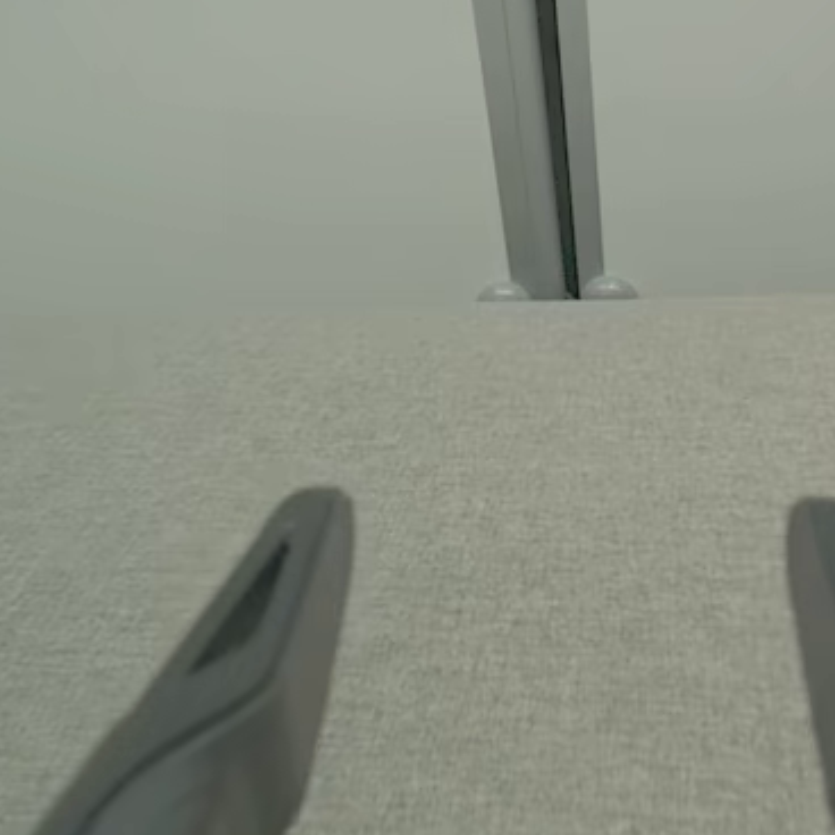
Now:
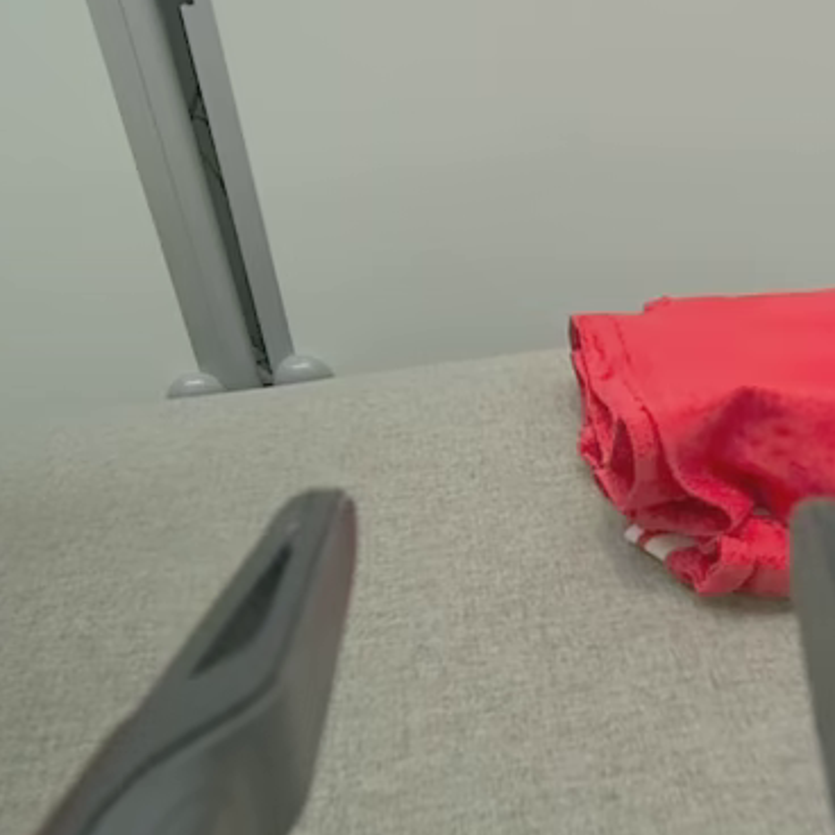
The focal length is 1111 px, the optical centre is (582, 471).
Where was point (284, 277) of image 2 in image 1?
[605, 195]
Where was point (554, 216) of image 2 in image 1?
out of view
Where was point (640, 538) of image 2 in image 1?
out of view
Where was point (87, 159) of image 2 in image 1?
[435, 59]
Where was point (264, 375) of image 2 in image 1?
[572, 291]
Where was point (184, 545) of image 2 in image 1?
[573, 443]
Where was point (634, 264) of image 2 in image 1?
out of view
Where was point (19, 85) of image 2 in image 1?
out of view
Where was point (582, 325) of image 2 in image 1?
out of view
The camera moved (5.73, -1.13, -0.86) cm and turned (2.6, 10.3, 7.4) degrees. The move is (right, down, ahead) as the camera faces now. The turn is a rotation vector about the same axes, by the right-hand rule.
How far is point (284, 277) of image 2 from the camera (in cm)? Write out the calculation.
Same point in image 1: (605, 195)
Lens distortion: small
Corrected for the turn = (605, 195) rotated by (-2.6, -10.3, -7.4) degrees = (372, 256)
Shift in x = 372 - 284 = 88 px
Pixels from centre = 372 - 582 = -210 px
Depth = (focal length × move right - pixels from centre × move ahead) / shift = (1111 × 5.73 - (-210) × (-0.86)) / 88 = (6366.03 - 180.6) / 88 = 6185.43 / 88 = 70.3 cm
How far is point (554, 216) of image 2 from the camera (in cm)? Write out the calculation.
Same point in image 1: out of view, so can't triangulate
Estimated depth ≈ 69.8 cm
